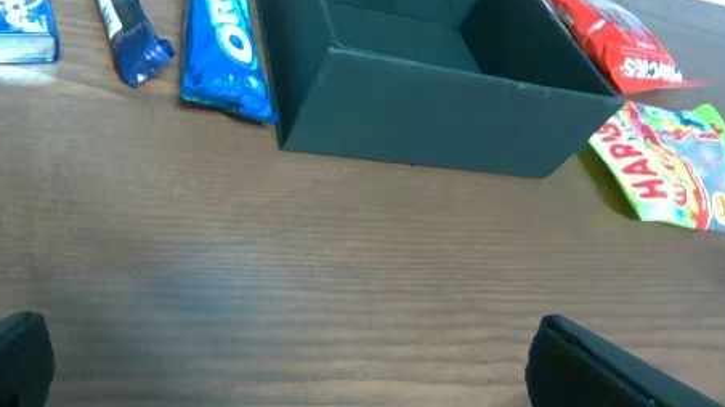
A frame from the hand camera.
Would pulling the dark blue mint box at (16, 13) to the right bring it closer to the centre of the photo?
yes
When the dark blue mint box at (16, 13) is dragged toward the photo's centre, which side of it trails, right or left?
left
